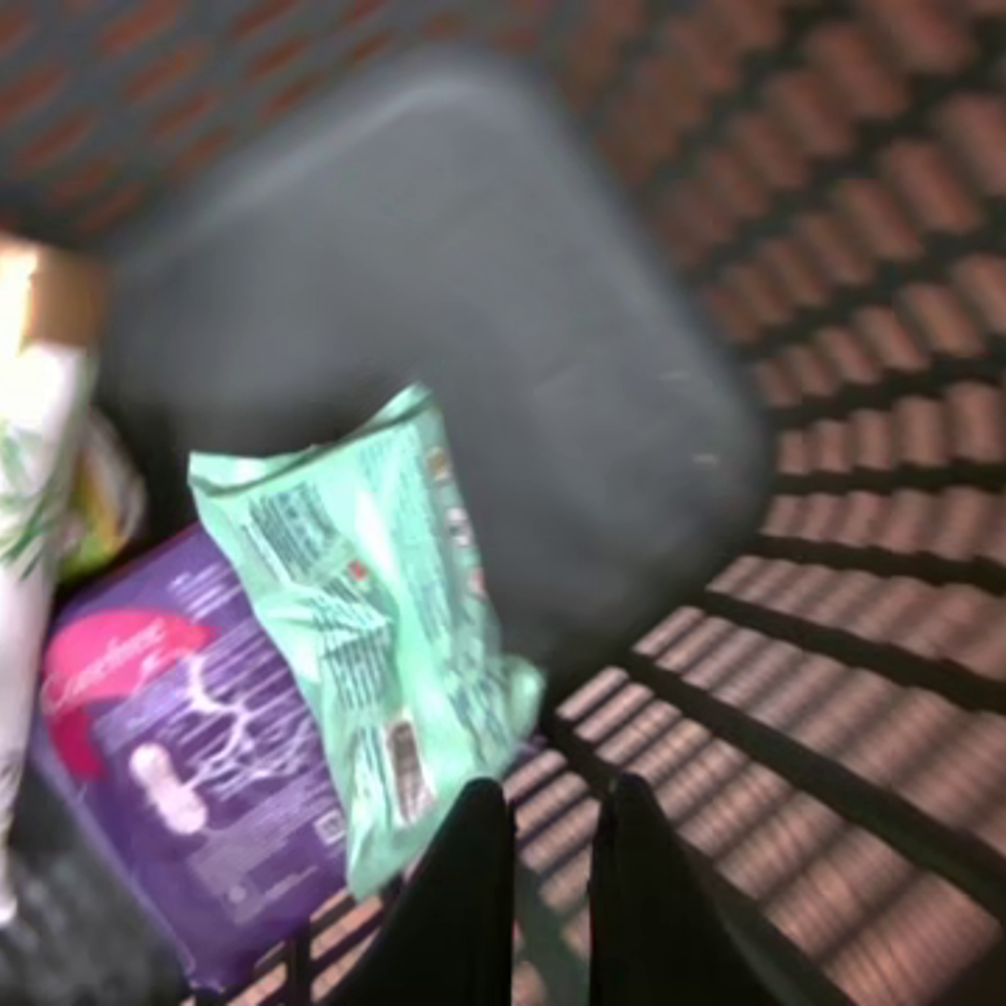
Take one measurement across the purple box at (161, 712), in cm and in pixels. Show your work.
Actual span ≈ 12.1 cm
Endpoints: (88, 590), (294, 932)
Span in the image = √((294 - 88)² + (932 - 590)²) = 399 px
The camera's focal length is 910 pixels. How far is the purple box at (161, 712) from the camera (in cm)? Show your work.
Distance from the camera = focal length × actual span / span in the image = 910 × 12.1 / 399 = 27.6 cm
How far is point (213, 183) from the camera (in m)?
0.320
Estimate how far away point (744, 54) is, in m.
0.250
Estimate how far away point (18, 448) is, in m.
0.244
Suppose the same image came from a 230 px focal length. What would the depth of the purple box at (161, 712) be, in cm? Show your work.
Distance from the camera = focal length × actual span / span in the image = 230 × 12.1 / 399 = 7.0 cm
